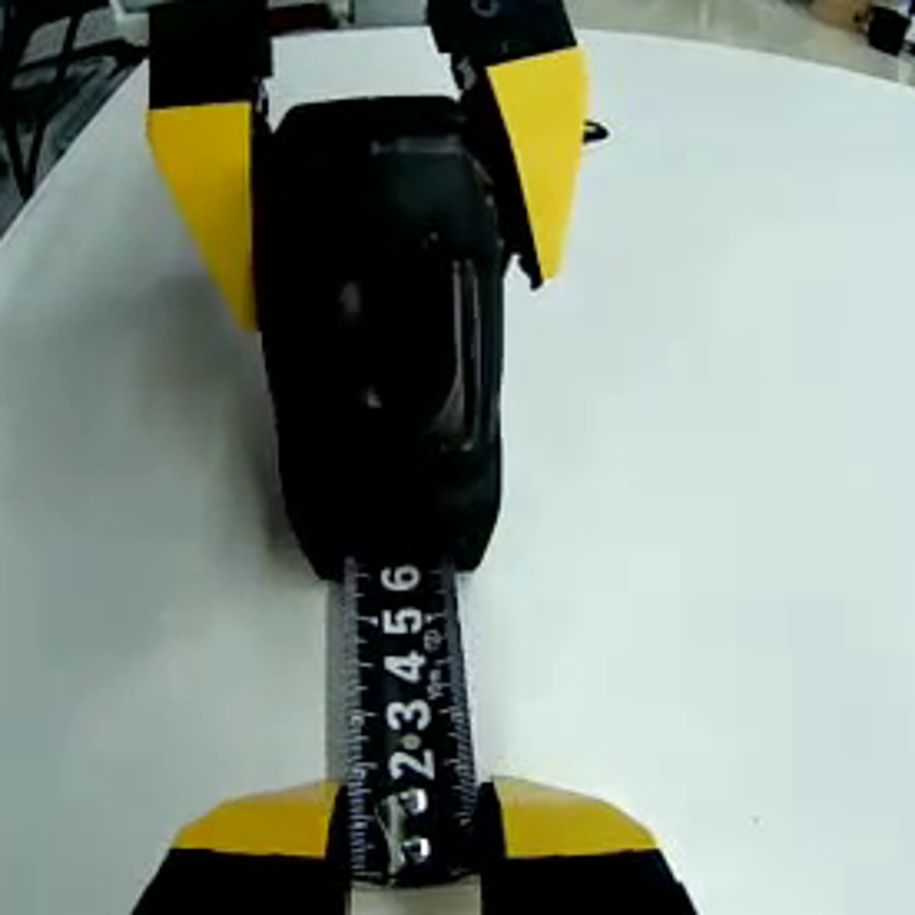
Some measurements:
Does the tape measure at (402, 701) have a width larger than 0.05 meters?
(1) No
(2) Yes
1
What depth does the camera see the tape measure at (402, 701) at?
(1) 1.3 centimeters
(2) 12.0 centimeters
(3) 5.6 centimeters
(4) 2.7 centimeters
2
